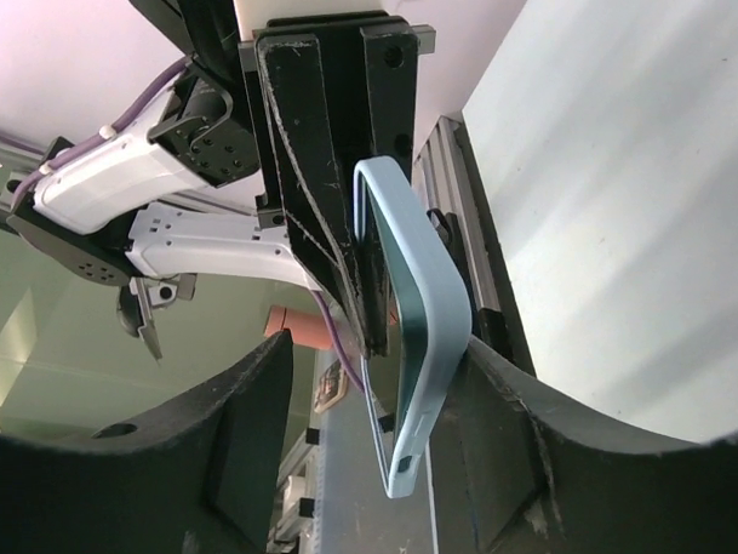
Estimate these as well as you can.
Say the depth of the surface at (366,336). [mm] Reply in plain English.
Looking through the camera, the surface at (366,336) is about 186 mm away.
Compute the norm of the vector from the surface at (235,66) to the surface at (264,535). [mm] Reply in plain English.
The 3D distance between the surface at (235,66) and the surface at (264,535) comes to 247 mm.
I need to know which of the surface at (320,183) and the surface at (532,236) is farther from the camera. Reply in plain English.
Of the surface at (320,183) and the surface at (532,236), the more remote from the camera is the surface at (532,236).
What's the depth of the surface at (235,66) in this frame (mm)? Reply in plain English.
The distance between the lens and the surface at (235,66) is 271 mm.
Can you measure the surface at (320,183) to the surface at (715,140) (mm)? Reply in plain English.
A straight line from the surface at (320,183) to the surface at (715,140) would be 234 mm long.
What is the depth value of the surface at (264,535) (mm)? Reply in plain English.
From where the picture was taken, the surface at (264,535) is about 110 mm away.
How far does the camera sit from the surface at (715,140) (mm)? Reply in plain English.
The surface at (715,140) lies at roughly 265 mm from the camera.
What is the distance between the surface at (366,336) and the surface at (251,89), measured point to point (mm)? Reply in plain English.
The Euclidean distance from the surface at (366,336) to the surface at (251,89) measures 113 mm.
